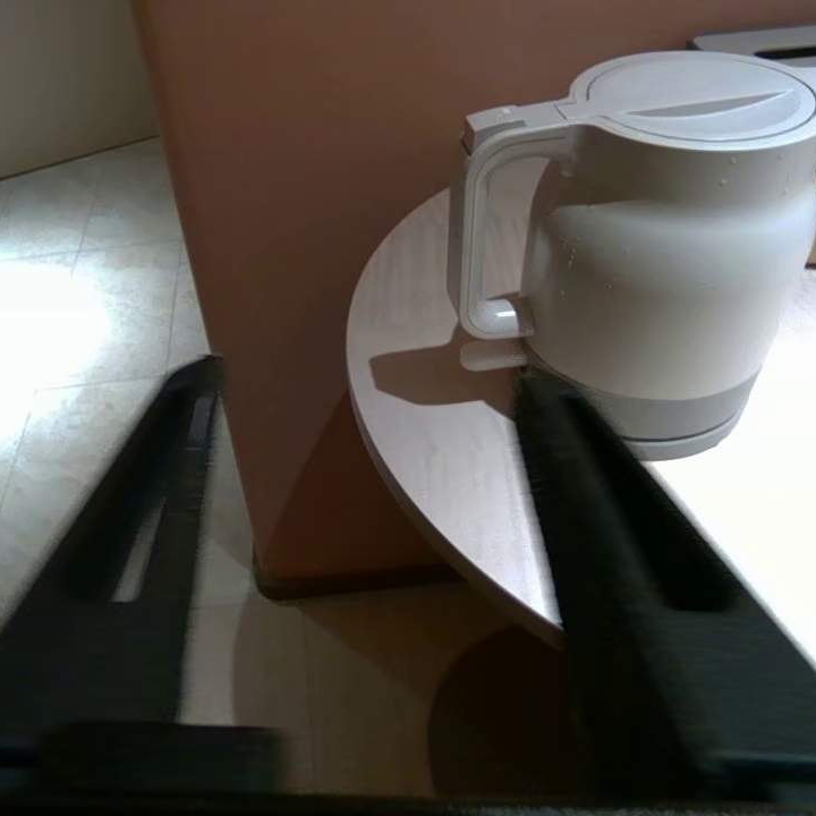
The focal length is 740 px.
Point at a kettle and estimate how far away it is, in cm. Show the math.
Pixel: (657, 249)
Edge pixels: (465, 157), (797, 282)
Size in pixels = √((797 − 465)² + (282 − 157)²) = 355 px
Real size ≈ 17.4 cm
Distance = focal length × real size / size in pixels = 740 × 17.4 / 355 = 36.3 cm
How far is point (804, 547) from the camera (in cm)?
37.4
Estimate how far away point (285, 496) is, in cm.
104.1
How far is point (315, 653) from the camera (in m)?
1.126
